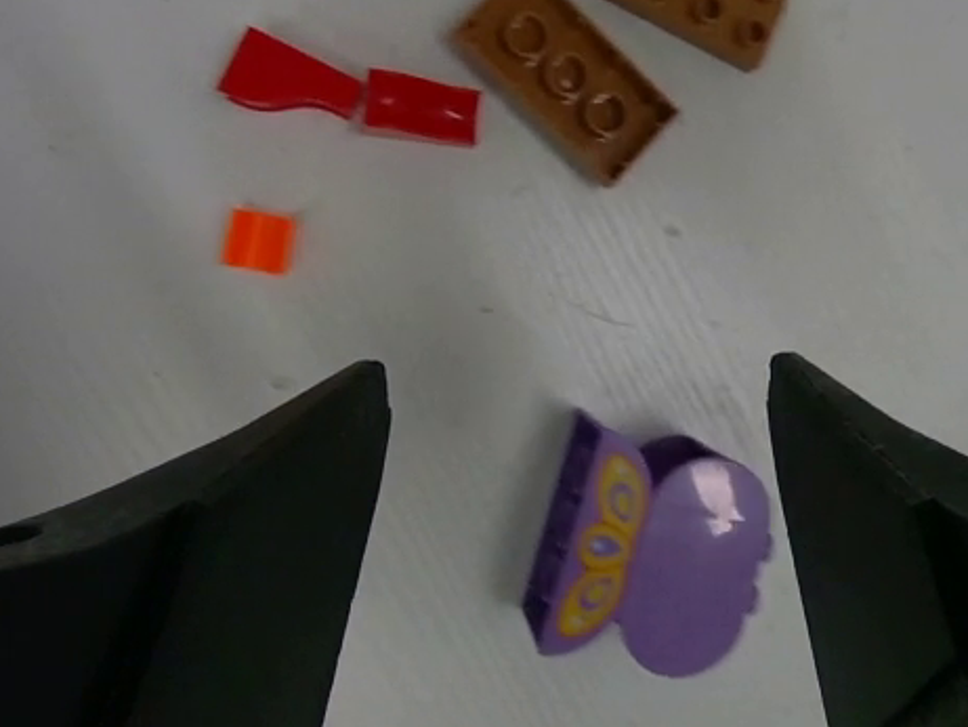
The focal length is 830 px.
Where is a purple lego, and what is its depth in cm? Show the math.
Pixel: (656, 536)
Endpoints: (628, 648), (684, 437)
Span in the image = √((684 - 628)² + (648 - 437)²) = 218 px
True span ≈ 6.3 cm
Depth = focal length · true span / span in the image = 830 · 6.3 / 218 = 24.0 cm
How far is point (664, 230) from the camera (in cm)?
26.2
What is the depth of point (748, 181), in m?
0.27
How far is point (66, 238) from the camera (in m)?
0.22
